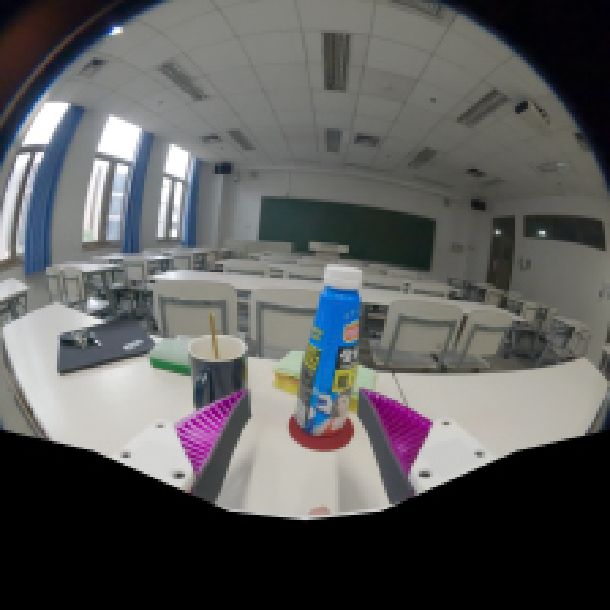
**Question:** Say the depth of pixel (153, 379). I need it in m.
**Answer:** ~0.401 m

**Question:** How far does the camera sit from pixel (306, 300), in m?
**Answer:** ~1.066 m

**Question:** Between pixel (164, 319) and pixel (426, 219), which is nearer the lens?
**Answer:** Pixel (164, 319)

